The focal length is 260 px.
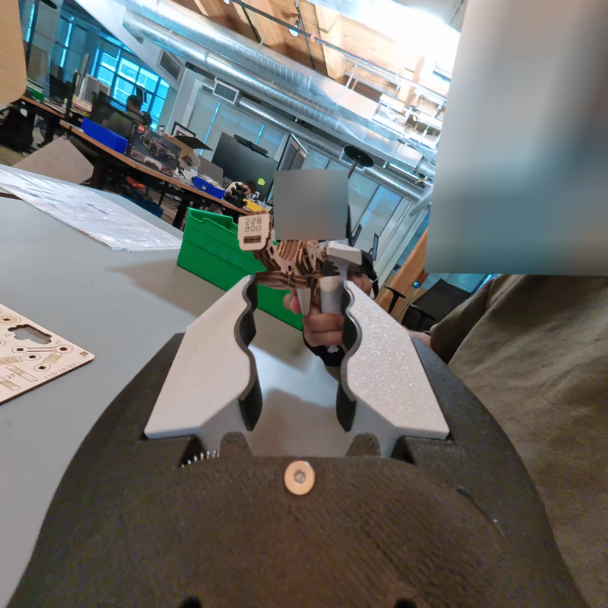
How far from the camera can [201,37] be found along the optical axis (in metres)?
4.42

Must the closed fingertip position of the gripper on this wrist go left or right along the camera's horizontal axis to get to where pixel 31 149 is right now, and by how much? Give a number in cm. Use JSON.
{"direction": "left", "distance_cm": 365.3}

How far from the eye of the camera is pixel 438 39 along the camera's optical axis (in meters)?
2.00

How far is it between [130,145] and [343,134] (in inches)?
166.94

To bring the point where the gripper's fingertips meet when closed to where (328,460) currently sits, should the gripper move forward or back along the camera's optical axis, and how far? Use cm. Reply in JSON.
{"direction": "back", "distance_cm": 9.9}

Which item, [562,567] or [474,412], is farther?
[474,412]

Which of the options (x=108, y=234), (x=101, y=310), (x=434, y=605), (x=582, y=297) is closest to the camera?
(x=434, y=605)

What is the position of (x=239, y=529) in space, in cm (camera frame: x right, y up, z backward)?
(-1.1, -3.8, -4.3)

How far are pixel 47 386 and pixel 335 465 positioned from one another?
20.7cm

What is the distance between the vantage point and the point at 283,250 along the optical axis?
0.15 meters

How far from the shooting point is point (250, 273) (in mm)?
446

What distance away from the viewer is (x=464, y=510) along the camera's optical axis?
1.81 inches

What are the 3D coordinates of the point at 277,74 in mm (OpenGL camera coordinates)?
(-443, 3894, -4323)

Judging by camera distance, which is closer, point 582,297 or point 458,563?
point 458,563

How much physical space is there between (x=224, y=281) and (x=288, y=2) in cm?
527.3

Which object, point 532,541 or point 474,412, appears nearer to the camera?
point 532,541

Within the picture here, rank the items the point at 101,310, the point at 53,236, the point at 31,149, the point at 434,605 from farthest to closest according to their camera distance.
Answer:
the point at 31,149 → the point at 53,236 → the point at 101,310 → the point at 434,605

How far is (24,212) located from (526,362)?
616 millimetres

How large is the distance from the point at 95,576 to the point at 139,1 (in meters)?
7.36

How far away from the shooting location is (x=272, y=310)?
1.531 ft

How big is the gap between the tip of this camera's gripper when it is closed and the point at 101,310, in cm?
22.8

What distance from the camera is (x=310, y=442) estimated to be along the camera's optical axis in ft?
0.78

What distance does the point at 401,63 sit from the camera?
3439mm

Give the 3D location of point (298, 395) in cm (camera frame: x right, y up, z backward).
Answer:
(-0.6, -10.5, -29.2)

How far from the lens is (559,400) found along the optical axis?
0.558 feet

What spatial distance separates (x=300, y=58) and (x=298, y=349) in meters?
6.23

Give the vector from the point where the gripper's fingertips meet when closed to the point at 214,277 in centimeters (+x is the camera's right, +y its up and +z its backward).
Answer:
(-16.0, 3.4, -30.5)
